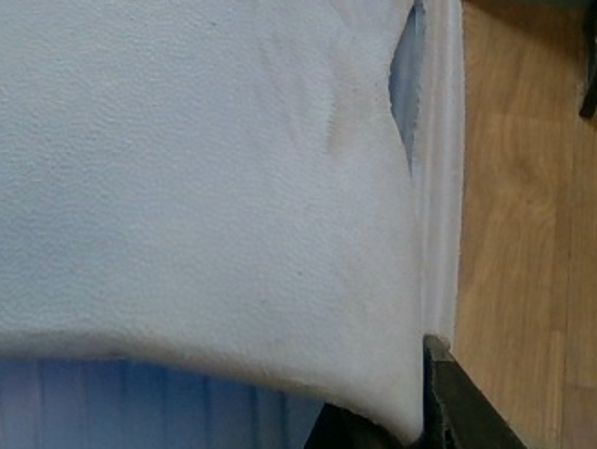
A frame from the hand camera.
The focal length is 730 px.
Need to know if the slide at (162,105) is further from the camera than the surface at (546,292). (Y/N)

N

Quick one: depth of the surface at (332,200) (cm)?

7.6 cm.

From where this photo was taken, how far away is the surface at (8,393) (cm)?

The camera is 12.2 cm from the surface at (8,393).

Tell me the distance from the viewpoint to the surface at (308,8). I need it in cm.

It's 8.5 cm away.

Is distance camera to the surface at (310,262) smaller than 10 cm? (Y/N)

Y

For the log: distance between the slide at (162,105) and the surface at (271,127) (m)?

Straight line: 0.012 m.

